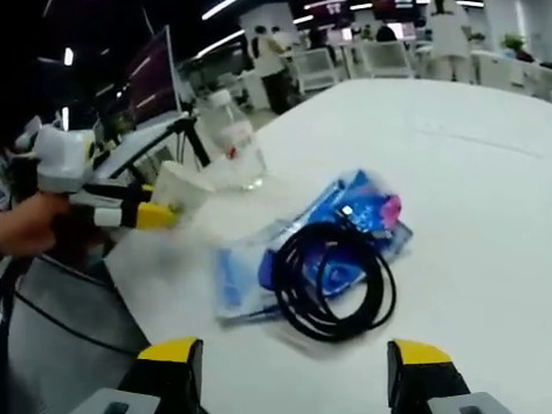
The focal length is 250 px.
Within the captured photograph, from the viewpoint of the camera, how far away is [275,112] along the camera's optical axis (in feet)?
11.042

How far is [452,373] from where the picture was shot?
1.89 inches

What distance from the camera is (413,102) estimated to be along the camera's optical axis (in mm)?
591

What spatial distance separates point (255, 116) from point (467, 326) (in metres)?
3.783

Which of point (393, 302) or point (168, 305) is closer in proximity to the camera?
point (393, 302)

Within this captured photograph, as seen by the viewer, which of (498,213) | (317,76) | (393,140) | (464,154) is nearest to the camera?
(498,213)

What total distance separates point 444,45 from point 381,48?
737 mm

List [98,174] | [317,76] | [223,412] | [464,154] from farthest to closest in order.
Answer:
1. [317,76]
2. [98,174]
3. [464,154]
4. [223,412]

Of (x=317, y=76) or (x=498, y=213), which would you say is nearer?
(x=498, y=213)

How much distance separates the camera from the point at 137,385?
0.196 feet

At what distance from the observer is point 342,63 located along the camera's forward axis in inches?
111.50

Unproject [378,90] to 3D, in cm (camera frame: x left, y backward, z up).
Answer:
(-35.6, -75.9, 42.1)

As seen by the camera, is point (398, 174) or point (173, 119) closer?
point (398, 174)

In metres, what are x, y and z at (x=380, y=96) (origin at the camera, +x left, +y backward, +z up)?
(-0.332, -0.694, 0.364)

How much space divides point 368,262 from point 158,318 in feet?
0.859

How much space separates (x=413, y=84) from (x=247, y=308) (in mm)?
935

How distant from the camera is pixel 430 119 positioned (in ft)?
1.547

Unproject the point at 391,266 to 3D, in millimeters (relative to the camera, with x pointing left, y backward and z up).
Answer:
(-118, -229, -59)

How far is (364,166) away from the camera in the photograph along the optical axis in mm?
391

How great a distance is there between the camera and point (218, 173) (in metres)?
0.557

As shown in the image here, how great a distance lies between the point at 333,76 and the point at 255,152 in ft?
8.726

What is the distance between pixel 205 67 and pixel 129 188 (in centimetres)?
477.9

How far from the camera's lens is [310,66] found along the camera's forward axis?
100.92 inches
